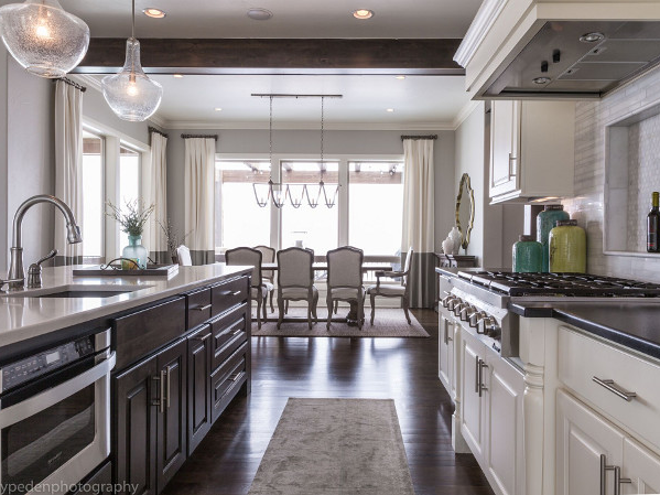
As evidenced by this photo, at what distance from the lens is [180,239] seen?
7.50 metres

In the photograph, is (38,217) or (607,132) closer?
(607,132)

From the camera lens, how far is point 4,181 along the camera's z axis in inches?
162

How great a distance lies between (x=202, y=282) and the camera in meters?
2.18

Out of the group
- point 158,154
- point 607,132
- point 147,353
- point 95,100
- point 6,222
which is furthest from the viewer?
point 158,154

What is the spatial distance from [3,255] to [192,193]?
137 inches

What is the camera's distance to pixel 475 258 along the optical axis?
610 centimetres

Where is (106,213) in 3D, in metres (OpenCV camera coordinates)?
(-2.79, -0.43, 5.91)

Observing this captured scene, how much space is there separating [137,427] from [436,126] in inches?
266

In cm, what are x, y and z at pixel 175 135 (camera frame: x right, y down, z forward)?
(-247, -180, 758)

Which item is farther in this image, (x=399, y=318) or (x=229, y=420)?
(x=399, y=318)

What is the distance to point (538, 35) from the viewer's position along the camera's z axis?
1611 millimetres

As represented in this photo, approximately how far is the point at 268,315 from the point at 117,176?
2.67 metres

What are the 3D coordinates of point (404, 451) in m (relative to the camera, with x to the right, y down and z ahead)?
(0.38, 1.03, 2.39)

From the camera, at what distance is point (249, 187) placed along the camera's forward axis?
25.7 ft

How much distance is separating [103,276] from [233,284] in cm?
72

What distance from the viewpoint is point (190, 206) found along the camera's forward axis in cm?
746

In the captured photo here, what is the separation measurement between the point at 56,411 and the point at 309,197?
6.19m

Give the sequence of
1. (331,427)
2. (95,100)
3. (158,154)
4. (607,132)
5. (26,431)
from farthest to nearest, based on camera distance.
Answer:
1. (158,154)
2. (95,100)
3. (331,427)
4. (607,132)
5. (26,431)

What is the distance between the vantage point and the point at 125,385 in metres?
1.49

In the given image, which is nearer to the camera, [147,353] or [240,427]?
[147,353]

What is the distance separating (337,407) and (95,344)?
1.97 m

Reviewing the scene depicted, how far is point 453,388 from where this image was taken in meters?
2.58
